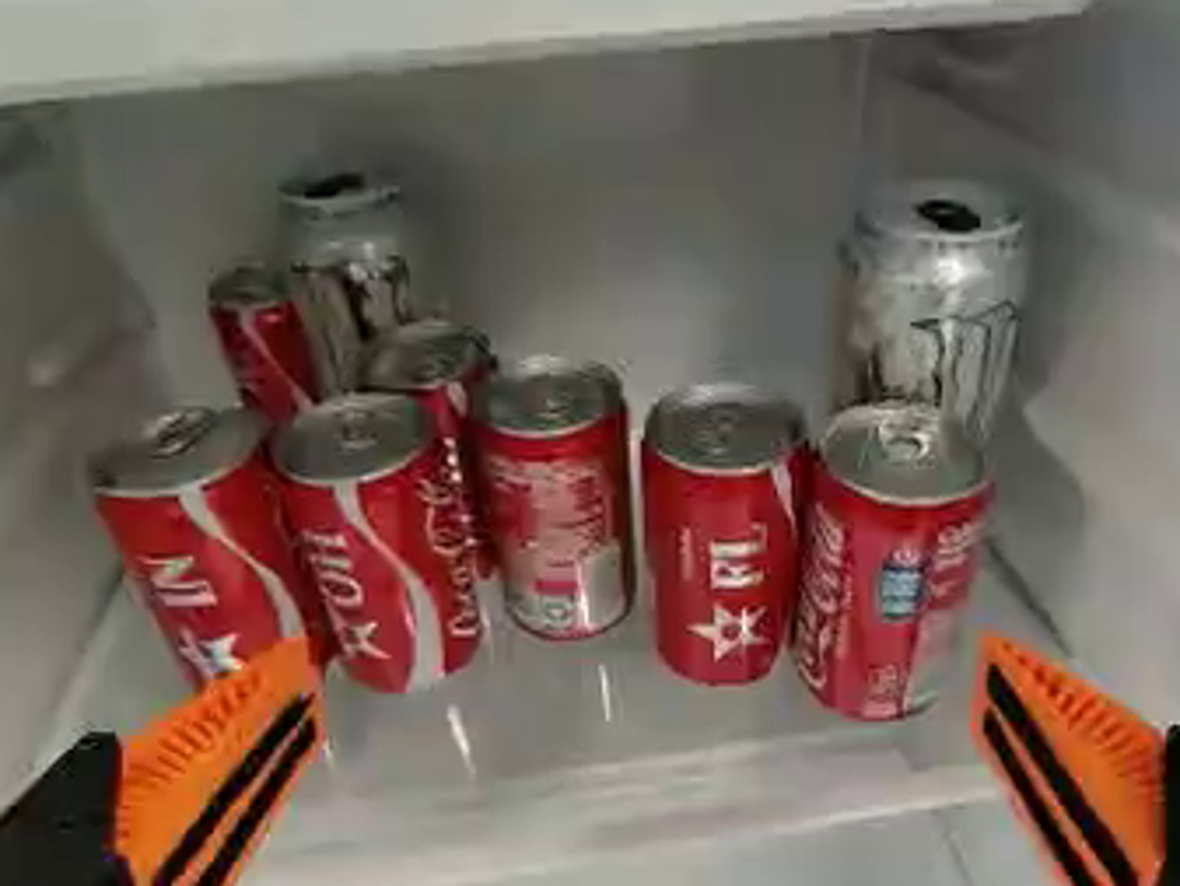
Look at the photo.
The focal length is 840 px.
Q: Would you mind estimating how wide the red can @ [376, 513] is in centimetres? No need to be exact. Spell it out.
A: five centimetres
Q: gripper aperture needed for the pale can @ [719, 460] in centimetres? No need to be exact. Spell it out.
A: five centimetres
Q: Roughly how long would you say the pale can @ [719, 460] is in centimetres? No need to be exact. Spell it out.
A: eleven centimetres
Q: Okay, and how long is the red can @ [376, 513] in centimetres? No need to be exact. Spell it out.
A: eleven centimetres
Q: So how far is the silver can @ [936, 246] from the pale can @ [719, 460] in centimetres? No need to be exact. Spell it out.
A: ten centimetres
